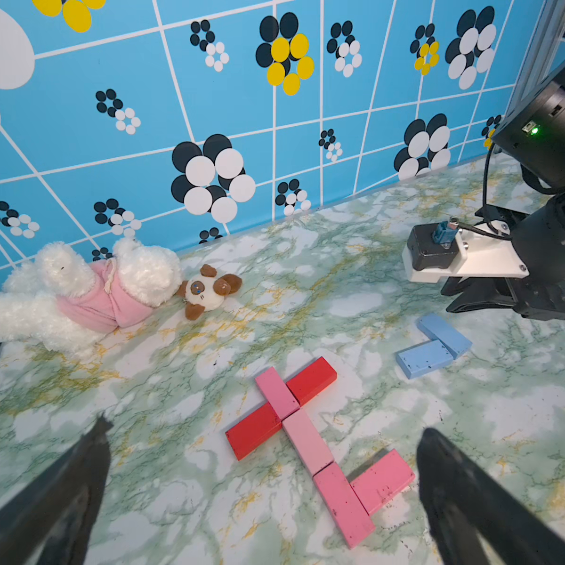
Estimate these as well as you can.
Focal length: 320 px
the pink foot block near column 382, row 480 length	6.0 centimeters.
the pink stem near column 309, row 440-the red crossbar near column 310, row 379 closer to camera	The pink stem.
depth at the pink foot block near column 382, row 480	31.9 centimeters.
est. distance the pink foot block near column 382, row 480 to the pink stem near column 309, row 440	7.9 centimeters.
